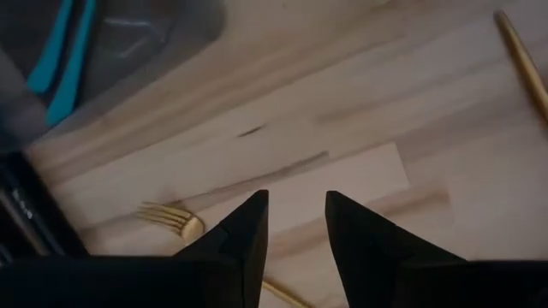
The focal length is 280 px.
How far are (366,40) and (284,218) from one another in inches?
6.12

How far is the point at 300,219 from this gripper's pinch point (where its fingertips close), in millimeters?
137

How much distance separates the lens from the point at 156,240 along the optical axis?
0.261 m

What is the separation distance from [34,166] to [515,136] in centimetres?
40.4

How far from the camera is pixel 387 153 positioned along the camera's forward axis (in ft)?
0.717

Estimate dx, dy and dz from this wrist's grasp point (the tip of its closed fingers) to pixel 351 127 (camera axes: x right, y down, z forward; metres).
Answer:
(0.049, -0.041, 0.107)

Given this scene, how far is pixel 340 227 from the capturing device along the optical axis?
8.7 cm

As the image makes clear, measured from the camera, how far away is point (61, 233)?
259mm

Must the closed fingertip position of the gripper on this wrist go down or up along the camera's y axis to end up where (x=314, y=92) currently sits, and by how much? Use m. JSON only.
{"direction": "up", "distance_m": 0.068}

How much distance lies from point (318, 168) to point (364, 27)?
109mm

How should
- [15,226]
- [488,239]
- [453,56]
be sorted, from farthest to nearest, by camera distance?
[15,226]
[488,239]
[453,56]

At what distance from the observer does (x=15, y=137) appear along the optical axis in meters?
0.243

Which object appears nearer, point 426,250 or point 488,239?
point 426,250

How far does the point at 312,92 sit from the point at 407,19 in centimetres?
8.2

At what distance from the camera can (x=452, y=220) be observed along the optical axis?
0.746 feet

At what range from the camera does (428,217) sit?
22.9cm

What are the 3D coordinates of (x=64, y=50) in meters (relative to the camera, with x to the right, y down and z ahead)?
(-0.167, -0.084, 0.217)

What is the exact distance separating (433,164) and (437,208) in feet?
0.126

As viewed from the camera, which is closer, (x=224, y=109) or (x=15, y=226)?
(x=224, y=109)

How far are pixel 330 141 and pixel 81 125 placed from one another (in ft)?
0.693

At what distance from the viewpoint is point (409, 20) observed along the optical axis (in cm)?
19.2

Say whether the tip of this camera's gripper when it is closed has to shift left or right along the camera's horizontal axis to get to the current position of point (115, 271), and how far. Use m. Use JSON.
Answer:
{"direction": "left", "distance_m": 0.030}

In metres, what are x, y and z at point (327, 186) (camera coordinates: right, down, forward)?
(0.043, 0.024, 0.231)

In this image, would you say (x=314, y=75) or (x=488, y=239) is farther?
(x=488, y=239)

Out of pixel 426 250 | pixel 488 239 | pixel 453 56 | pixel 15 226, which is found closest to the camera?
pixel 426 250

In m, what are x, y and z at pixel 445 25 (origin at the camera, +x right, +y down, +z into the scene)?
(0.118, -0.091, 0.191)

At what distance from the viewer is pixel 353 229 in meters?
0.077
